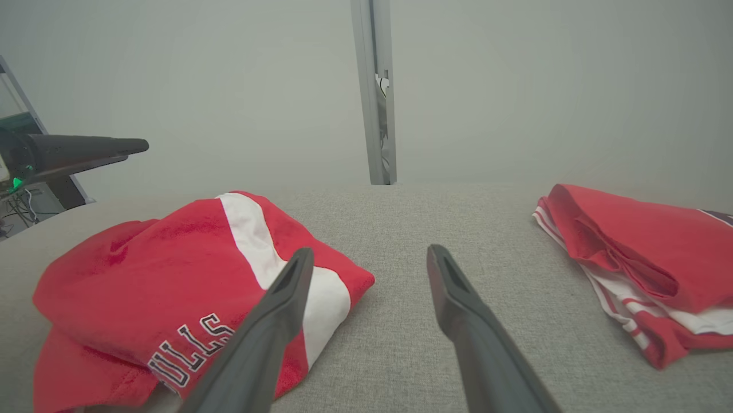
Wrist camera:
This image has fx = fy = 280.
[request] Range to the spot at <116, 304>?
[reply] 167 millimeters
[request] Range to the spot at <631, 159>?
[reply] 598 millimeters
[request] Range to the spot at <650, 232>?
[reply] 208 millimeters
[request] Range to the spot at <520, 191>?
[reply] 360 millimeters
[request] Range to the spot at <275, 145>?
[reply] 716 millimeters
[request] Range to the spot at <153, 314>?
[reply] 161 millimeters
